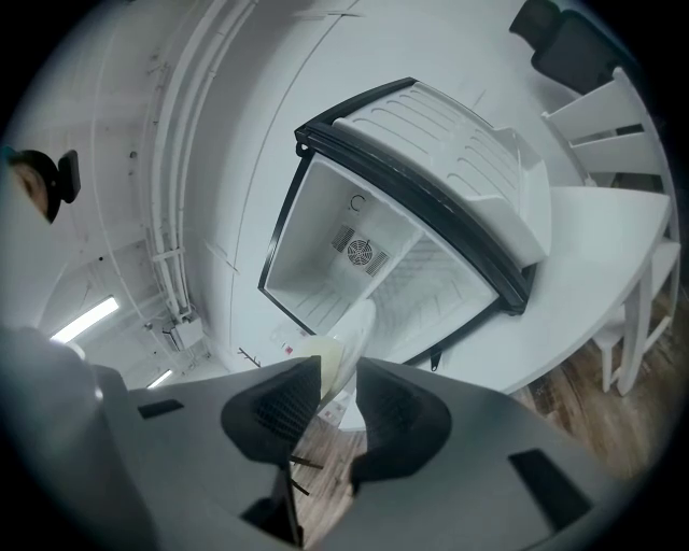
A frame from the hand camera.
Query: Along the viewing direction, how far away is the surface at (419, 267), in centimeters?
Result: roughly 45.2 centimeters
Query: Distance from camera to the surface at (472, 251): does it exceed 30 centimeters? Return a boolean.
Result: false
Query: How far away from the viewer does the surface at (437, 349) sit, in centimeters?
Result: roughly 30.4 centimeters
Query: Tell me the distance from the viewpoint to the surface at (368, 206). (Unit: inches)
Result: roughly 17.4 inches
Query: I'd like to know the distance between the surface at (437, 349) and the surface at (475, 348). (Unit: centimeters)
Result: roughly 8.1 centimeters
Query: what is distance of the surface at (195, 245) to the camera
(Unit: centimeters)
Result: roughly 185.8 centimeters
